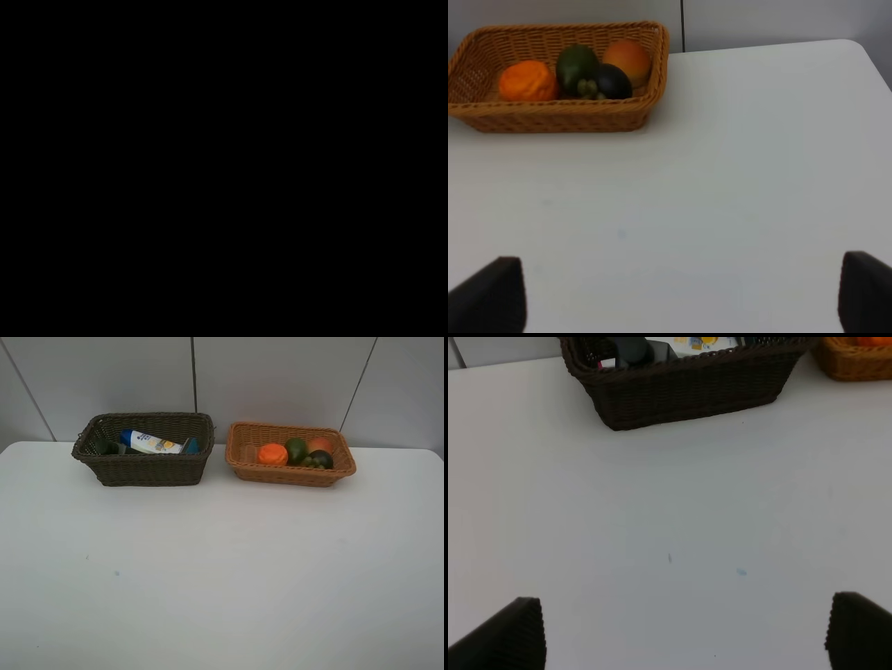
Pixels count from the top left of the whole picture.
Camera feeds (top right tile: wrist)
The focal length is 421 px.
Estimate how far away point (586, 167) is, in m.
0.511
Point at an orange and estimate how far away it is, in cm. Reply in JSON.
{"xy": [526, 79], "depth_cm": 53.7}
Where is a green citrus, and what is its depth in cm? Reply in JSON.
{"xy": [575, 64], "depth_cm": 55.8}
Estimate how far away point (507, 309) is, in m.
0.101
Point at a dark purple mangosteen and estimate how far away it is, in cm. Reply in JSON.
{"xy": [609, 81], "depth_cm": 51.9}
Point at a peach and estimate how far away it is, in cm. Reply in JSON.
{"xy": [626, 60], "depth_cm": 57.2}
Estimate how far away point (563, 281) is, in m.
0.413
